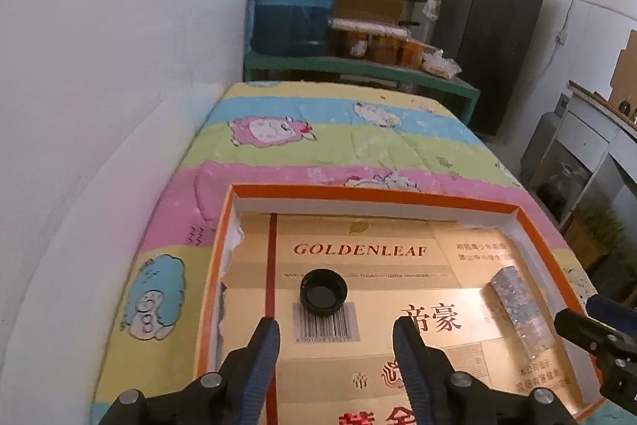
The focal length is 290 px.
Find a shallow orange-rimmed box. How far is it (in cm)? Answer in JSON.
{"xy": [269, 199], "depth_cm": 23.7}
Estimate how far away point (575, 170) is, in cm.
104.7
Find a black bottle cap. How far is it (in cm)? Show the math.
Position in the image: (322, 288)
Endpoints: (323, 268), (323, 316)
Span in the image = 316 − 268 = 48 px
Physical span ≈ 3.1 cm
Depth = focal length × physical span ÷ span in the image = 290 × 3.1 ÷ 48 = 18.7 cm
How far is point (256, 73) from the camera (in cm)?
76.5
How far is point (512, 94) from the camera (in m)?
1.69
